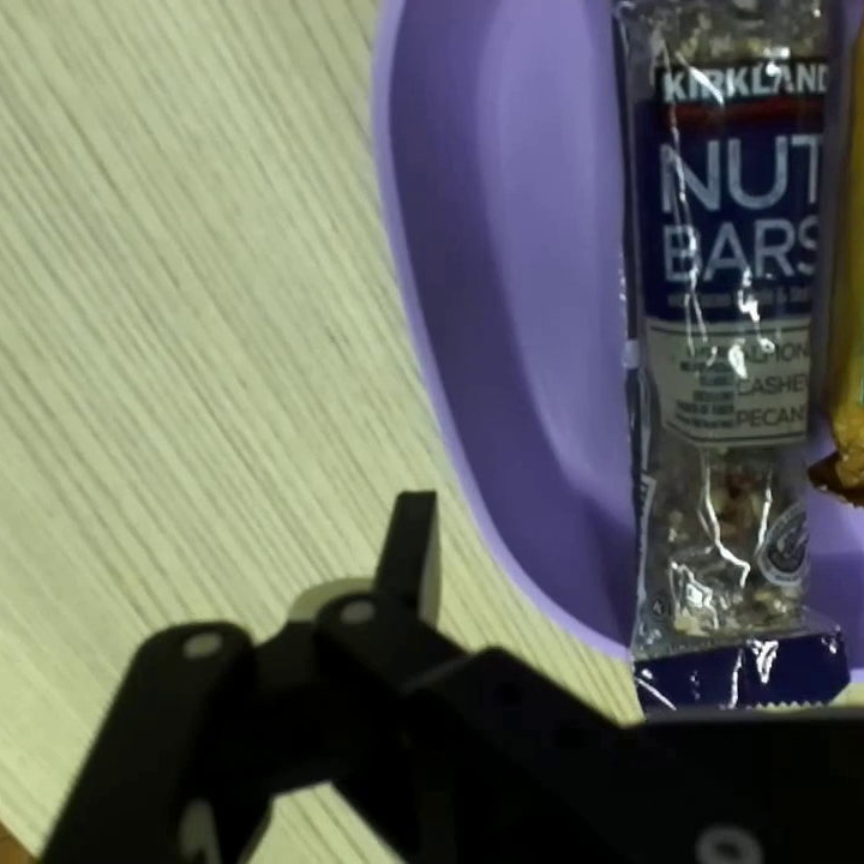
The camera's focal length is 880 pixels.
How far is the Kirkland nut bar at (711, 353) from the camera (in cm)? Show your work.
Actual size ≈ 3.7 cm
Edges: (624, 356), (814, 351)
Apparent size = √((814 − 624)² + (356 − 351)²) = 190 px
Distance from the camera = focal length × actual size / apparent size = 880 × 3.7 / 190 = 17.1 cm
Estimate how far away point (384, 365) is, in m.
0.20
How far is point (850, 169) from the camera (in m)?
0.16
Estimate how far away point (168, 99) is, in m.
0.18
